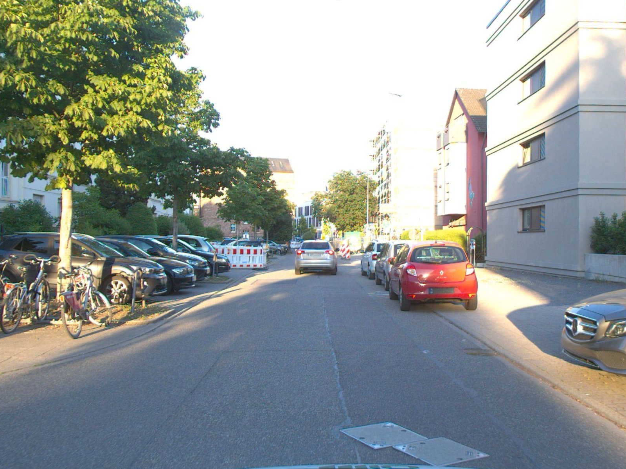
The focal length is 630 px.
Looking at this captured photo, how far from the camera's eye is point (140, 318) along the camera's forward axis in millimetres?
11978

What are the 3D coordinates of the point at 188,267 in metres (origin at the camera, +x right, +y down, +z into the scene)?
(-3.40, 0.85, 17.43)

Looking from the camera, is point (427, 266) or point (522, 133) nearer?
point (427, 266)

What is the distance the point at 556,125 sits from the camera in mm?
24572

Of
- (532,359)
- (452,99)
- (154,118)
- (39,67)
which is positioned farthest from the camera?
(452,99)

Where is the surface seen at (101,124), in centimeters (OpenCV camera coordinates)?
(-378, -188, 1142)

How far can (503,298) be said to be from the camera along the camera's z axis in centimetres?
1628

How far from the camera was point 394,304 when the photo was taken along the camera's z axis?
49.8 feet

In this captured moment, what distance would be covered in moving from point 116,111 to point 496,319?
8.26m

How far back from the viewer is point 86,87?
12016 mm

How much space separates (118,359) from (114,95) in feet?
17.4

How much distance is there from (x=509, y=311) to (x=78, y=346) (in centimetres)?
867

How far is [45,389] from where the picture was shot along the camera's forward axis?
692 cm

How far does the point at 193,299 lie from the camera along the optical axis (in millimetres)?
16528

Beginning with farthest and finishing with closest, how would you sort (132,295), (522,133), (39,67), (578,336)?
(522,133), (132,295), (39,67), (578,336)

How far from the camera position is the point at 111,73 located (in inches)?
481

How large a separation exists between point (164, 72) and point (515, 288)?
12510mm

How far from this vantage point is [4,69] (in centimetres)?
1066

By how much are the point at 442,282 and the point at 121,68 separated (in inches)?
302

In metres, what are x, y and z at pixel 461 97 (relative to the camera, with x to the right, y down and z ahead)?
(12.46, -10.97, 52.57)

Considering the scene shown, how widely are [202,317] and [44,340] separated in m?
3.72

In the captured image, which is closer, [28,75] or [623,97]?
[28,75]
